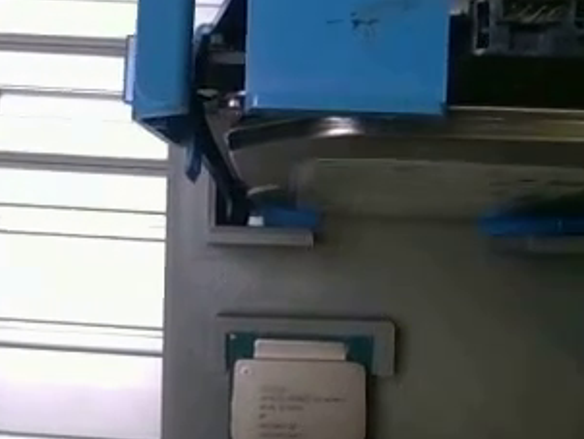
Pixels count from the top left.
Which object, pixel x=242, y=258 or pixel x=393, y=190, has more distance to the camera? Pixel x=242, y=258.
Does pixel x=331, y=169 lie farther from the camera than pixel x=231, y=426? Reply YES or NO. NO.
What's the depth of pixel x=157, y=178 in this frame? No need to be exact. 258 millimetres.
